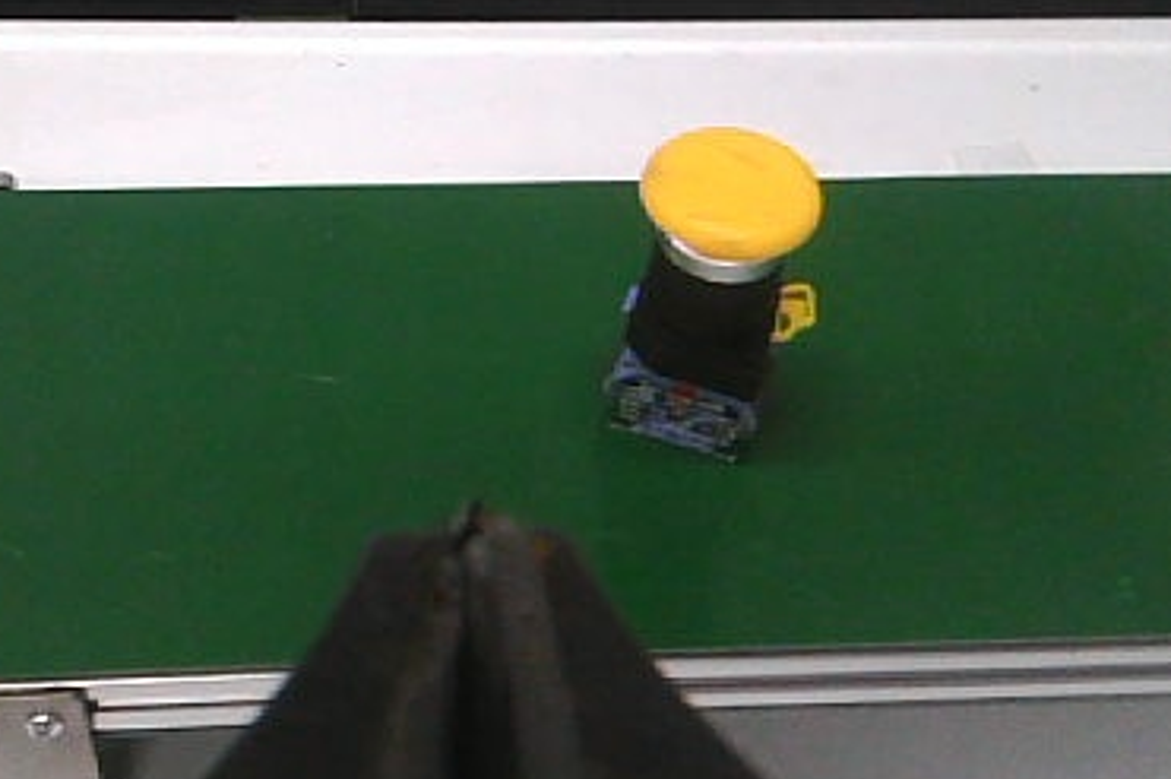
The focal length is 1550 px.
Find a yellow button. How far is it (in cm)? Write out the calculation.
Location: (729, 191)
Opposite edges: (644, 194), (821, 194)
Size in the image = 821 − 644 = 177 px
Real size ≈ 3.8 cm
Distance = focal length × real size / size in the image = 1550 × 3.8 / 177 = 33.3 cm
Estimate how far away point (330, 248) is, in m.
0.411
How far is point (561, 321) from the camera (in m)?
0.395
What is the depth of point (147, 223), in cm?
41.4
